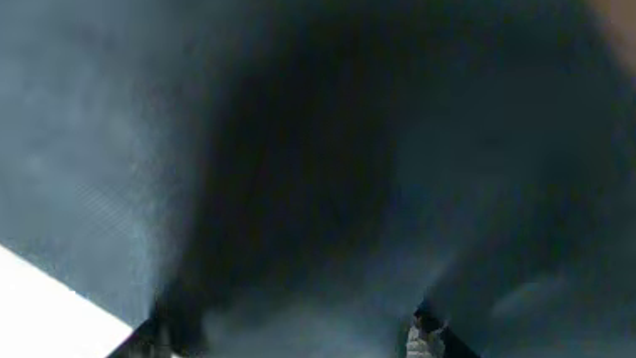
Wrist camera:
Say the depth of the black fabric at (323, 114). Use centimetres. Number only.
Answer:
8.5
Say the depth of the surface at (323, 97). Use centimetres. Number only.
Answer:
8.4
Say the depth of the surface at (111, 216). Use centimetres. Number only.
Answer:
9.7
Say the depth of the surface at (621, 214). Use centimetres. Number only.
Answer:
9.3
